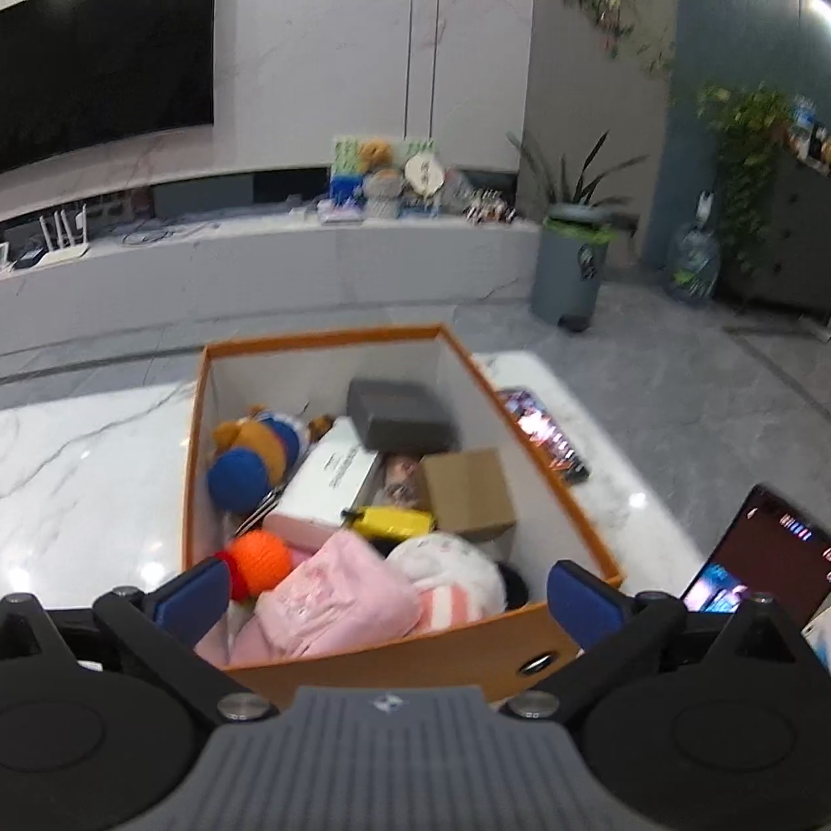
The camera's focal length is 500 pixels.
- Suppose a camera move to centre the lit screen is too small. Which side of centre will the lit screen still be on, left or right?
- right
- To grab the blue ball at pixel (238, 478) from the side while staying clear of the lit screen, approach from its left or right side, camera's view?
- left
